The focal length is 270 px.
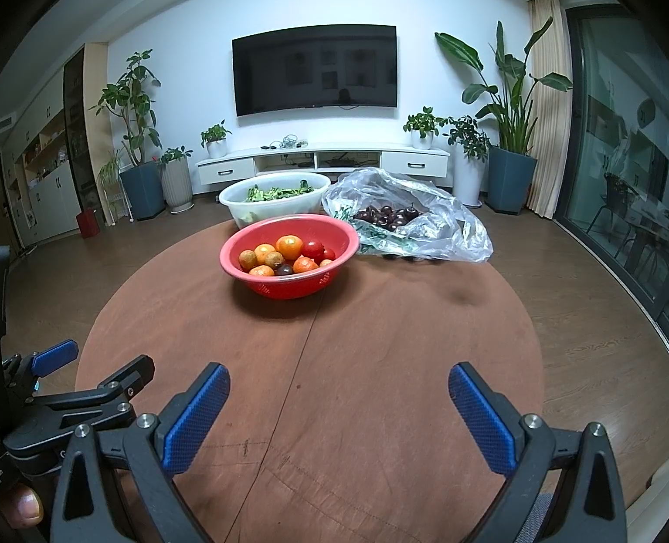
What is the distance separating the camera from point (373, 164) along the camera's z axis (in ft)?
6.662

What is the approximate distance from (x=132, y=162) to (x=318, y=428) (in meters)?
2.819

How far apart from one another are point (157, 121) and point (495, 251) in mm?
2991

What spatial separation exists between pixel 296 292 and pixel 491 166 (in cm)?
213.2

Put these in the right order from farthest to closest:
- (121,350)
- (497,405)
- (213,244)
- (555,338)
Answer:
1. (555,338)
2. (213,244)
3. (121,350)
4. (497,405)

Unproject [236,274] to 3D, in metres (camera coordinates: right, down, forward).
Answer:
(-0.116, 0.003, 0.302)

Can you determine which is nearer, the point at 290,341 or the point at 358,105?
the point at 290,341

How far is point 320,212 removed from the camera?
60.3 centimetres

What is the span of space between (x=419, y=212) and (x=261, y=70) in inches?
82.93

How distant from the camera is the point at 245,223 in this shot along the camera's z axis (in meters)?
0.486

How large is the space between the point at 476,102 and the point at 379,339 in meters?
2.428

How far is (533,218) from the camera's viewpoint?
6.215ft

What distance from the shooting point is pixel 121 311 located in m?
0.330

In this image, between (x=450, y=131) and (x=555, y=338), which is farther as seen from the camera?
(x=450, y=131)

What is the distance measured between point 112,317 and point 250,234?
0.277 metres

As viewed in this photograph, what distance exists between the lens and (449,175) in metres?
2.012

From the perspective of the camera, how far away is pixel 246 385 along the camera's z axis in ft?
0.781

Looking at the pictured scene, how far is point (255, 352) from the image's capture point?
273 mm

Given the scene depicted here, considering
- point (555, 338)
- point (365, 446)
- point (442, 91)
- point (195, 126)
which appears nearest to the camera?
point (365, 446)

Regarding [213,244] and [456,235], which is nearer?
[456,235]

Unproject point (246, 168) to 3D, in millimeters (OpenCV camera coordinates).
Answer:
(-697, -824, 1937)

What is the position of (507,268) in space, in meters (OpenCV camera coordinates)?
(0.931, -0.028, 1.230)

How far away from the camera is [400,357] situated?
26.4cm
